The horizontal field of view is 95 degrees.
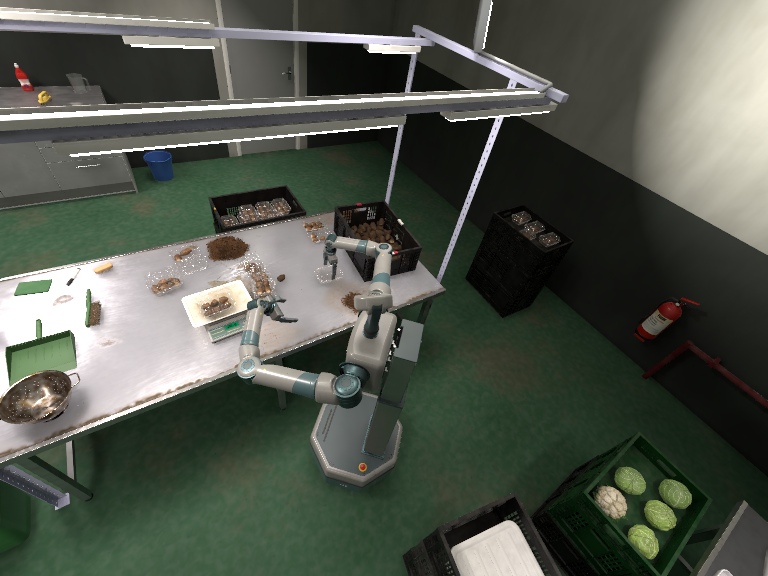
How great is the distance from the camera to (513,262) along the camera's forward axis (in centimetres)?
314.9

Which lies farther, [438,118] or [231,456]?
[438,118]

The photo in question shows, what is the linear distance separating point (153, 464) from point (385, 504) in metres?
1.442

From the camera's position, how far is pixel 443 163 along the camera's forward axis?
15.404ft

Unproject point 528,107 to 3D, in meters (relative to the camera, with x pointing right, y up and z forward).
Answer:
(0.610, 0.762, 1.481)

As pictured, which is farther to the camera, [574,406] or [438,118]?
[438,118]

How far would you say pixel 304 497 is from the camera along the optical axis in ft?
7.034

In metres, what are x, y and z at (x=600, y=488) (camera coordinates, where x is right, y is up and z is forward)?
(1.120, -1.037, 1.815)

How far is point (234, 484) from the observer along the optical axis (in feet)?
7.002

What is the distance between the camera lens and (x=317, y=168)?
4918 mm

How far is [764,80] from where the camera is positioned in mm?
2159

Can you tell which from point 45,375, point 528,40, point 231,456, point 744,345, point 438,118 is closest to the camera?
point 45,375

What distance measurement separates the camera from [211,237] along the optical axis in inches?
97.39

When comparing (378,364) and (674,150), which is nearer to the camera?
(378,364)

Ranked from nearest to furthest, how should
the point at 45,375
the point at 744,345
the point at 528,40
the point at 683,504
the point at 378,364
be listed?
the point at 378,364, the point at 45,375, the point at 683,504, the point at 744,345, the point at 528,40

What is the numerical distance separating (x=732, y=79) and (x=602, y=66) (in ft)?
2.882

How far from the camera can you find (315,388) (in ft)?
4.486

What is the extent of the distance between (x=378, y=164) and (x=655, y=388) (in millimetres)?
4304

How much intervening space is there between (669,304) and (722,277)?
374mm

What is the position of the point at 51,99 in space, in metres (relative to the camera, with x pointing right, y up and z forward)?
(-3.036, 1.721, 3.204)

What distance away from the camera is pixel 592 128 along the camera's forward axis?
3.048 meters

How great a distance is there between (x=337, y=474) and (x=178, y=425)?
1.136 meters

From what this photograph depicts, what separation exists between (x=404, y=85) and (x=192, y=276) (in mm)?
4127
